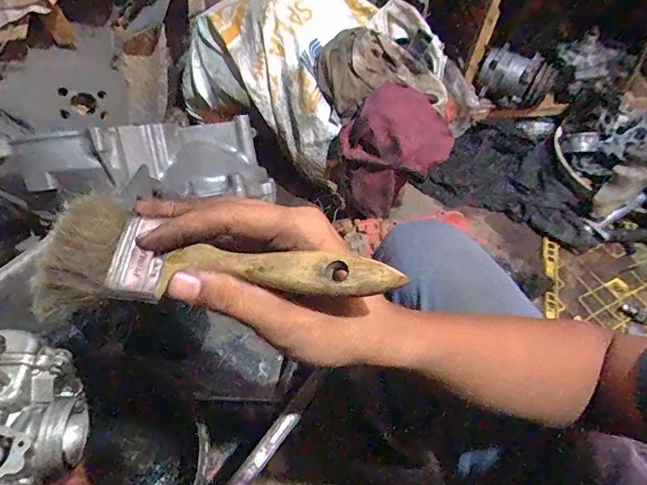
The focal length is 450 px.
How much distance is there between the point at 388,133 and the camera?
90.6cm

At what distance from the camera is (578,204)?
1088 millimetres

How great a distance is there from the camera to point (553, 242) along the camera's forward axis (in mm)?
1079

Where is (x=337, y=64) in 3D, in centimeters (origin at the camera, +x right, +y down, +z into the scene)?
(2.8, -36.6, 92.1)

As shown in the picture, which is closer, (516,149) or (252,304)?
(252,304)

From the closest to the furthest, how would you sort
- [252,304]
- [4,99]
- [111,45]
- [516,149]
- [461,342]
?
[252,304], [461,342], [4,99], [111,45], [516,149]

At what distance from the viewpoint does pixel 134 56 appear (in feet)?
3.533

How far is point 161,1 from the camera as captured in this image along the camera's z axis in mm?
1041

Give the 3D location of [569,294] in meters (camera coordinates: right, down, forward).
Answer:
(0.546, 0.116, 1.004)

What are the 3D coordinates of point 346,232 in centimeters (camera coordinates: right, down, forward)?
(4.8, -2.2, 94.4)

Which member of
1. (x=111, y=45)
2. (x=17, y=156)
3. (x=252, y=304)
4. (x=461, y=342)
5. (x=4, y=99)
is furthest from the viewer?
(x=111, y=45)

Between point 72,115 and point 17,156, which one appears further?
point 72,115

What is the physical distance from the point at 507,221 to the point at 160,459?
3.076 ft

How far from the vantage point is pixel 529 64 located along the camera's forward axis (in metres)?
1.197

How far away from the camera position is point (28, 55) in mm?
906

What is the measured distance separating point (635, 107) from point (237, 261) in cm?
138.8

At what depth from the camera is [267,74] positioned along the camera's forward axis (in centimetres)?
95.8

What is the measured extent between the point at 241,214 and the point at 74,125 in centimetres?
94.7

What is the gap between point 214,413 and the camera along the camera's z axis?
46.2cm

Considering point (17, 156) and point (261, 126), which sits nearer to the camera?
point (17, 156)

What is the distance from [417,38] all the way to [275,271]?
931mm

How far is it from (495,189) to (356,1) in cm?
55.4

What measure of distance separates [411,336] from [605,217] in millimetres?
1027
